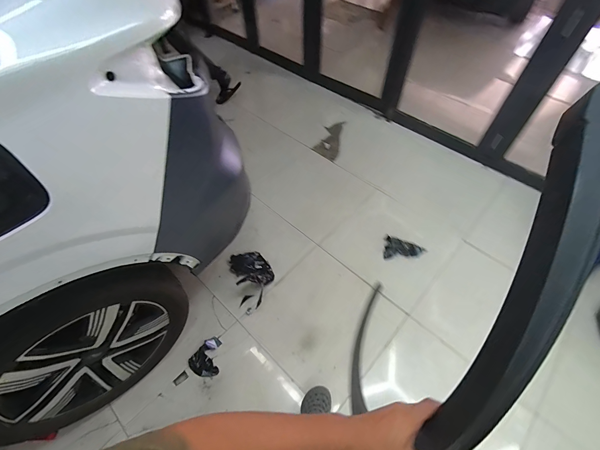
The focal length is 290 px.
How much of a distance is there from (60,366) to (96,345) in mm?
106

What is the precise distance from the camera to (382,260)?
5.254ft

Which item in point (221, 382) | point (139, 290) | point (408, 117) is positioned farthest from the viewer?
point (408, 117)

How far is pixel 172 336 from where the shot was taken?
1277 millimetres

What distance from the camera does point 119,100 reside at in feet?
2.149

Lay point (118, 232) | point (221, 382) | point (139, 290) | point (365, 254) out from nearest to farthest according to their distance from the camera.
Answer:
1. point (118, 232)
2. point (139, 290)
3. point (221, 382)
4. point (365, 254)

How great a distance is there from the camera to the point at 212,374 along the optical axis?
4.278 ft

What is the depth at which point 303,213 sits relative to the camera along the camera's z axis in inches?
71.77

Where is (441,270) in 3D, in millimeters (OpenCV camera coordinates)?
(746, 238, 1526)

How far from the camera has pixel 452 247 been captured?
1.586 meters

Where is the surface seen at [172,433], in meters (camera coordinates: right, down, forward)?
(-0.145, 0.238, 0.330)

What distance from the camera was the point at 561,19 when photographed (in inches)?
53.68

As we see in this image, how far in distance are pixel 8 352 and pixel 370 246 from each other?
1.495 meters

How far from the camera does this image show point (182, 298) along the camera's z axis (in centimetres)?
116.6

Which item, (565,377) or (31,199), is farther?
(565,377)

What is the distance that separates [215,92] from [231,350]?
2.057 meters

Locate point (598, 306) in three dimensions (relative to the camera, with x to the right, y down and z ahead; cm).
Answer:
(149.5, 41.0, 145.1)

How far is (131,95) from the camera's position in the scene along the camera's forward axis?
668 millimetres

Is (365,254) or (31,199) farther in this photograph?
(365,254)

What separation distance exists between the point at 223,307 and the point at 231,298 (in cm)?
5.9

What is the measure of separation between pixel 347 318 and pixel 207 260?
28.01 inches

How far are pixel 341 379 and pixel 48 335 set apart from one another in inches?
41.42

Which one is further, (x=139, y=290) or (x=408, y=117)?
(x=408, y=117)
